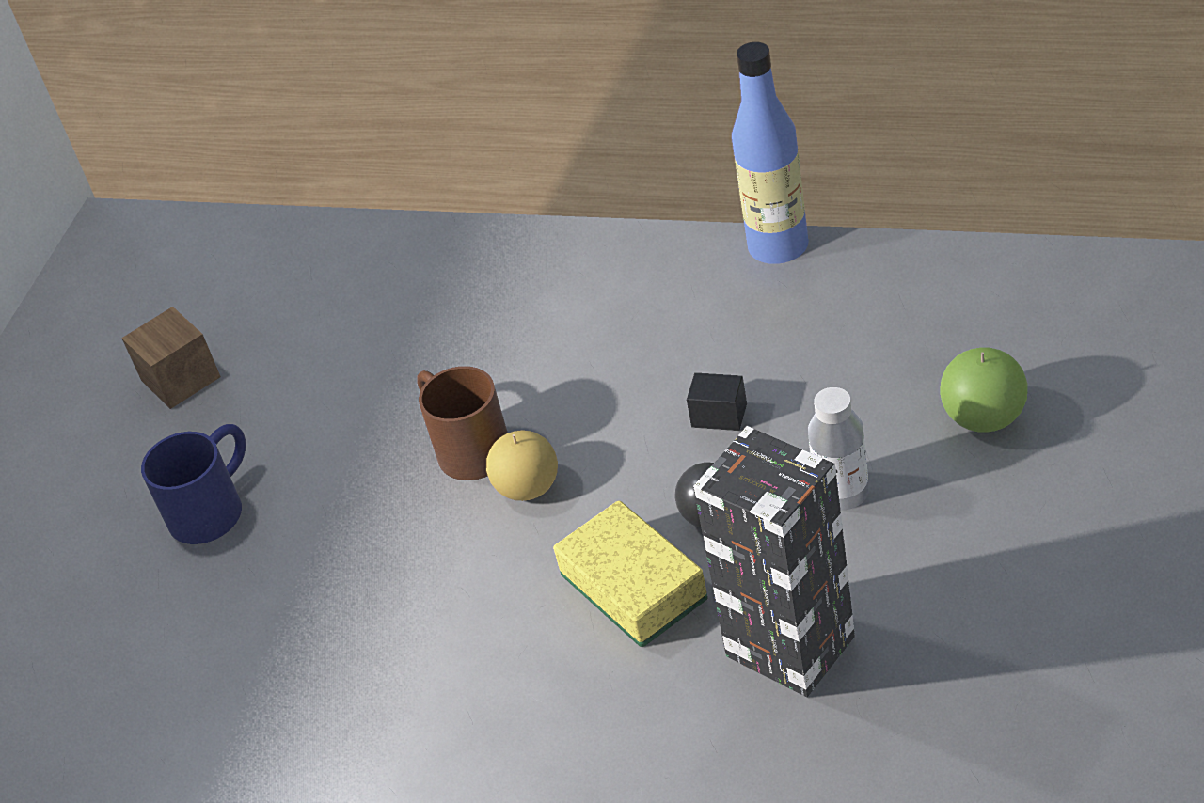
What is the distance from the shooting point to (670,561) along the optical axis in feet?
5.357

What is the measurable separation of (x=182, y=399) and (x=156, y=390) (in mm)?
27

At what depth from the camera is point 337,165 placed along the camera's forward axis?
3.632 m

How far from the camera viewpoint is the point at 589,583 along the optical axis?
1639 millimetres

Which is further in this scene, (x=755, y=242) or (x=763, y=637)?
(x=755, y=242)

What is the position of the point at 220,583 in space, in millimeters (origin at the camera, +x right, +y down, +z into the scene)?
(-338, 161, 1750)

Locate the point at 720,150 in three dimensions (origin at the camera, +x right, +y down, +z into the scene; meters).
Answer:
(0.210, -0.442, 3.481)

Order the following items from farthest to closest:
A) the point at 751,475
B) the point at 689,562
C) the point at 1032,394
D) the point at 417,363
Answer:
the point at 417,363 → the point at 1032,394 → the point at 689,562 → the point at 751,475

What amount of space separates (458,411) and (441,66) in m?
2.098

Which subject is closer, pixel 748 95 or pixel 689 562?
pixel 689 562

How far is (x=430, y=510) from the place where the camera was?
1.771 metres

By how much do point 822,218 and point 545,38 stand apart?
798 millimetres

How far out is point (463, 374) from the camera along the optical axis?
5.855 ft

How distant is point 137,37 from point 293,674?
266.9cm

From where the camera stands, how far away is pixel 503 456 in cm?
172.5

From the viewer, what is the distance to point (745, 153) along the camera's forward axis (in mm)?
1837

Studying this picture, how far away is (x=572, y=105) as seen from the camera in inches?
143.49
